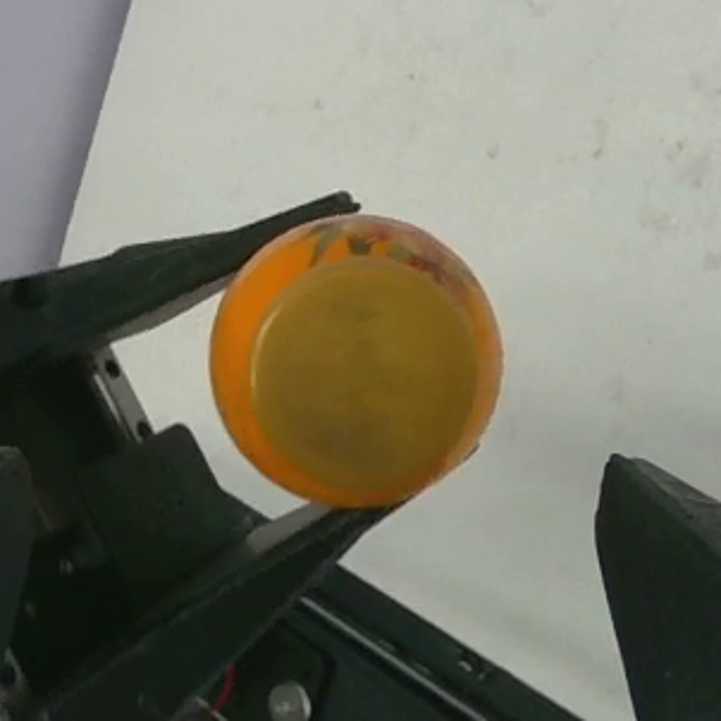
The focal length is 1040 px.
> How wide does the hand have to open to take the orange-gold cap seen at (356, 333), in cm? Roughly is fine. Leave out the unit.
5
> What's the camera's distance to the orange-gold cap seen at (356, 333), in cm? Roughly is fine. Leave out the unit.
17
